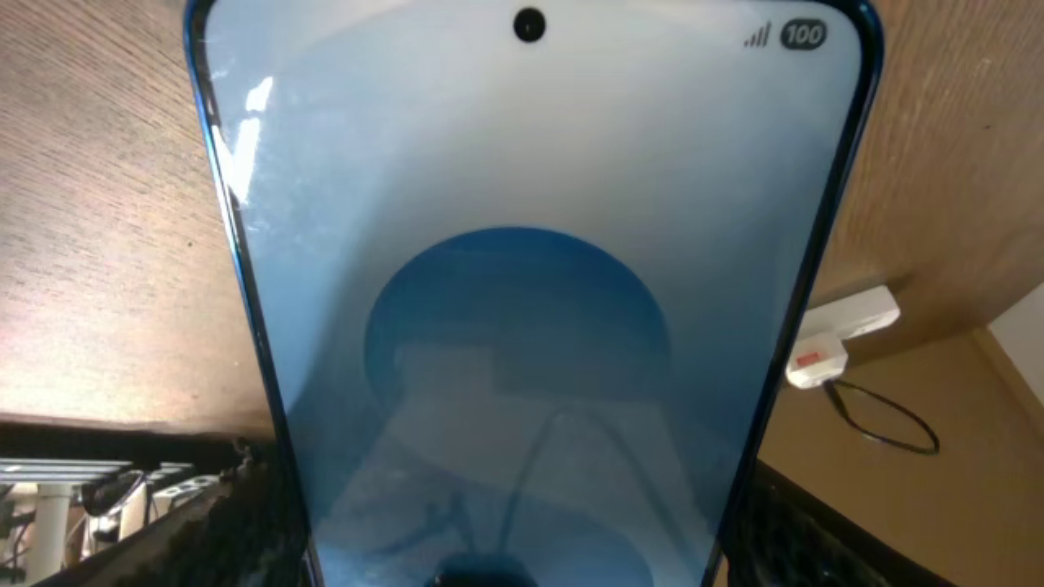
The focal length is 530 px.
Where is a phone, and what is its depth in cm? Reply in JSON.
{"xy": [530, 176], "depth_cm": 6.0}
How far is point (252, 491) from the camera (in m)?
0.08
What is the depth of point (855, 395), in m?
0.79
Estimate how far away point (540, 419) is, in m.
0.08
